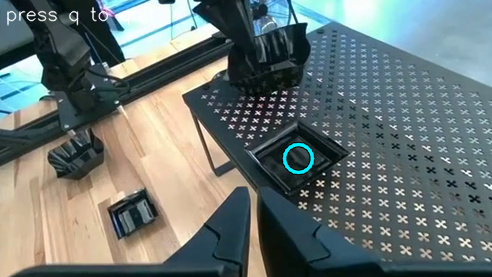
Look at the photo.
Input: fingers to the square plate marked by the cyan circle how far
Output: about 15.1 cm
